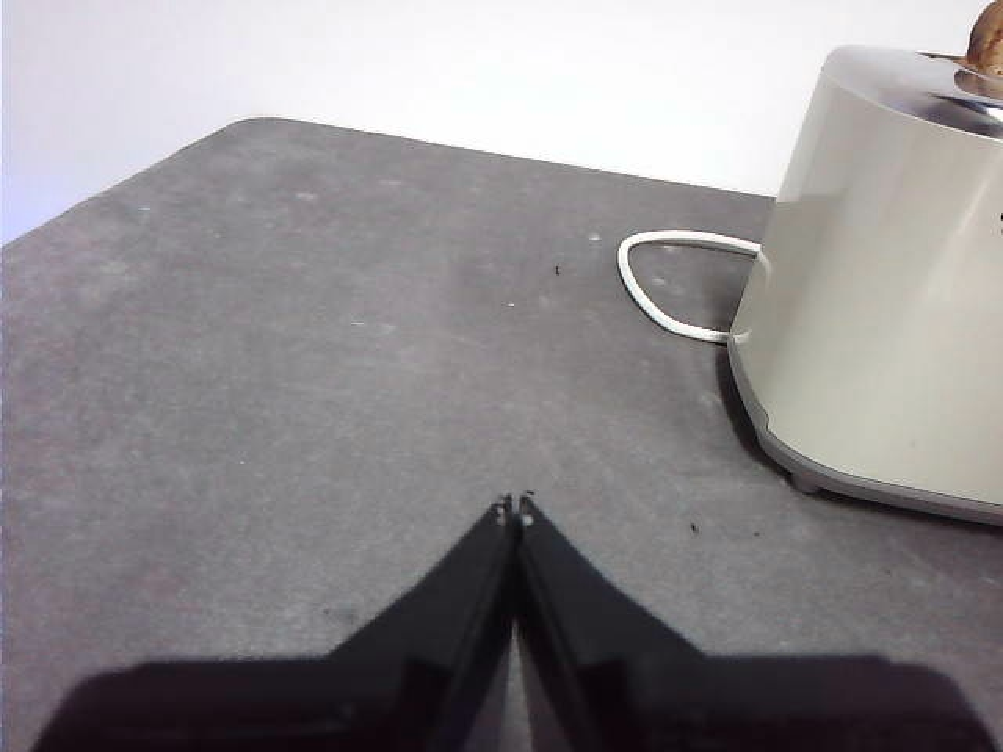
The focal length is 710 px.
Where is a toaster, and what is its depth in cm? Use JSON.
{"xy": [894, 282], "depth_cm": 27.5}
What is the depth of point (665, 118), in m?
0.725
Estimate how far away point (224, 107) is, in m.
0.729
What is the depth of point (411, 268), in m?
0.486
